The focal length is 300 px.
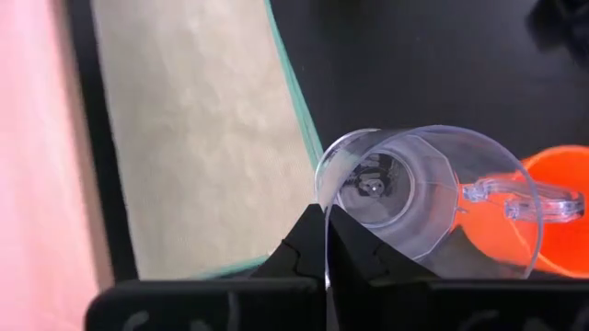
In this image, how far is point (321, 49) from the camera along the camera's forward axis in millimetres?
327

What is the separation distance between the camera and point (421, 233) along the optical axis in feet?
0.489

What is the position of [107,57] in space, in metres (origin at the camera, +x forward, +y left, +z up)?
(0.329, 0.211, 0.124)

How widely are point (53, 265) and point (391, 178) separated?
17.3 cm

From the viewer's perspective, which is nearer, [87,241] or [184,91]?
[87,241]

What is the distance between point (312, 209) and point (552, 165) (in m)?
0.207

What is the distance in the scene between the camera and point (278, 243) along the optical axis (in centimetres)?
27.7

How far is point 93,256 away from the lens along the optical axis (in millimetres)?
145

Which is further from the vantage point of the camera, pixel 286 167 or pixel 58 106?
pixel 286 167

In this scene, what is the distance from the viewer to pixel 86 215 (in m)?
0.150

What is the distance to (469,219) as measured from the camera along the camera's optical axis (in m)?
0.141

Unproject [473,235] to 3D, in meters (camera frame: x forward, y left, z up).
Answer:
(0.138, -0.082, -0.031)

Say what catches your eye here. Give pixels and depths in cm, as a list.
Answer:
- cup [423, 199]: 15.5 cm
- orange mug [563, 241]: 23.4 cm

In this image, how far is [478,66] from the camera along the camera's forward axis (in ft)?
1.040

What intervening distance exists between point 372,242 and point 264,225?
0.214 m

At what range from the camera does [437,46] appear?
32.4cm

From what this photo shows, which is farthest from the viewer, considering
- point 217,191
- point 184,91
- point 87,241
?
point 184,91

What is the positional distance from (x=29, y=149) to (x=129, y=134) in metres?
0.155
